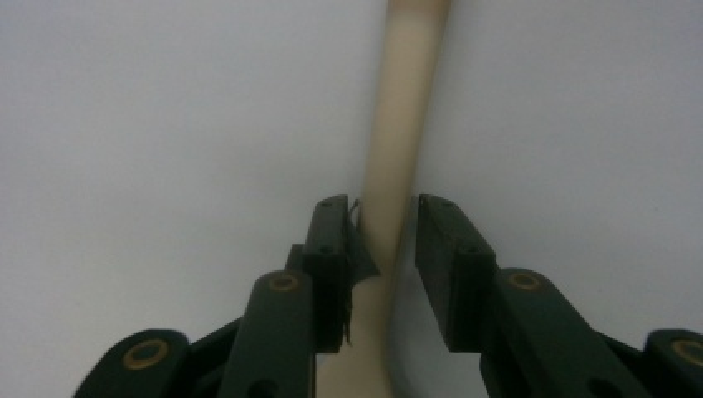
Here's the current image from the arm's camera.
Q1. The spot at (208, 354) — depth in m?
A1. 0.062 m

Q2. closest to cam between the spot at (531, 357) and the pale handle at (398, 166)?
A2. the spot at (531, 357)

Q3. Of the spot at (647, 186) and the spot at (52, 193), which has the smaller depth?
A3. the spot at (647, 186)

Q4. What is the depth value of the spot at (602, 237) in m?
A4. 0.119 m

